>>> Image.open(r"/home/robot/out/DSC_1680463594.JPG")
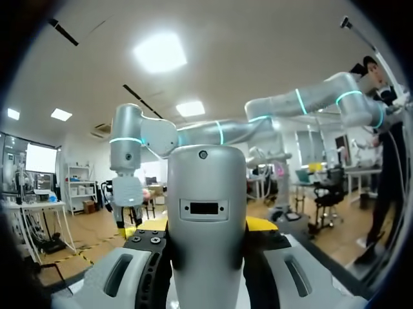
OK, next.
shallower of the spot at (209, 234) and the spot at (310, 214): the spot at (209, 234)
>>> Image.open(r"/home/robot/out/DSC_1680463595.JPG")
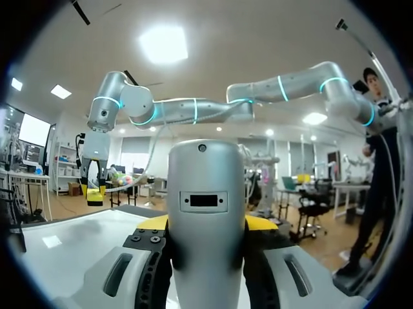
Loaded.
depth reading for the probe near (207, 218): 6.8 centimeters
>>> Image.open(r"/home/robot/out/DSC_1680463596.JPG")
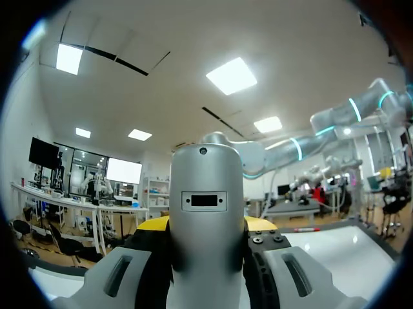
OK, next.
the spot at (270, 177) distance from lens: 481.4 centimeters
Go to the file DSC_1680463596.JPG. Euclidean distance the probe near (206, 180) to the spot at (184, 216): 2.6 centimeters
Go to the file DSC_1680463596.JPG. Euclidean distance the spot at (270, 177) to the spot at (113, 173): 490.4 centimeters
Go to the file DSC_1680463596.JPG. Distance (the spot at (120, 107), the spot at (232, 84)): 228.7 centimeters
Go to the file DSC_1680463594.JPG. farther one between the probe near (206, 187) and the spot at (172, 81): the spot at (172, 81)
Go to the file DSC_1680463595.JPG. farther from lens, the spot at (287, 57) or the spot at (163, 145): the spot at (163, 145)
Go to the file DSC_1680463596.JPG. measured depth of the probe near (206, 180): 7.7 centimeters
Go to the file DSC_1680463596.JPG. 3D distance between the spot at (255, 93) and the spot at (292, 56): 102.2 centimeters
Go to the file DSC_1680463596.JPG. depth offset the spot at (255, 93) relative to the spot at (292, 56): 92.2 centimeters
